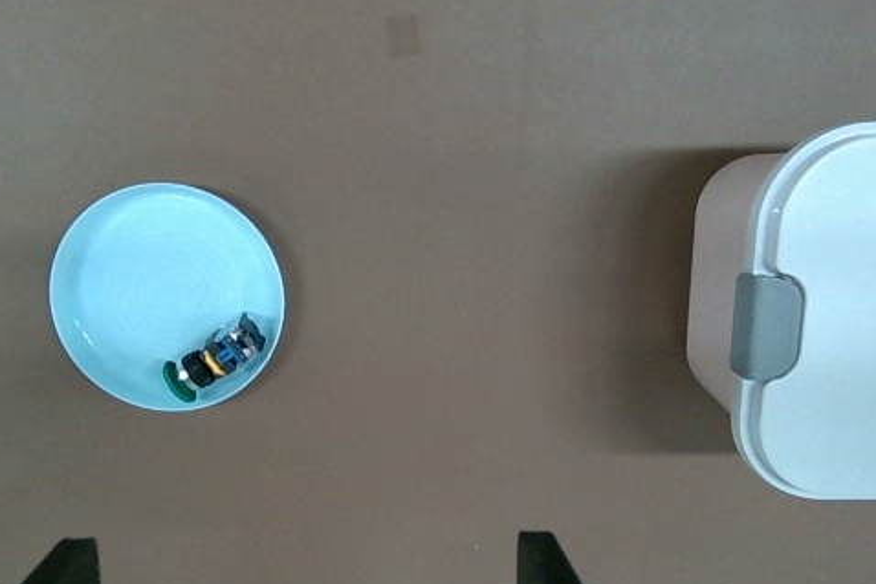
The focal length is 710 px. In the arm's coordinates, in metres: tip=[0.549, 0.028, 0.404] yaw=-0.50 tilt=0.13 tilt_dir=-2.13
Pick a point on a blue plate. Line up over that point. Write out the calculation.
Blue plate: at (162, 262)
Going straight down, the gripper lands at: (348, 248)
Error right in the image ≈ -0.147 m
Error up in the image ≈ -0.008 m
Image right, in the arm's axes = (cos(yaw), sin(yaw)) = (cos(-0.50), sin(-0.50)) = (0.878, -0.479)
Image up, in the arm's axes = (-sin(yaw), cos(yaw)) = (0.479, 0.878)
Move = error right × image right + error up × image up = -0.147 × (0.878, -0.479) + (-0.008) × (0.479, 0.878) = (-0.133, 0.063) m
New position = tip + move = (0.549, 0.028) + (-0.133, 0.063) = (0.416, 0.091) m
Length of the move = √((-0.133)² + 0.063²) = 0.147 m
Lined up before the move (within 0.02 m)? 0.147 ≥ 0.02, so no
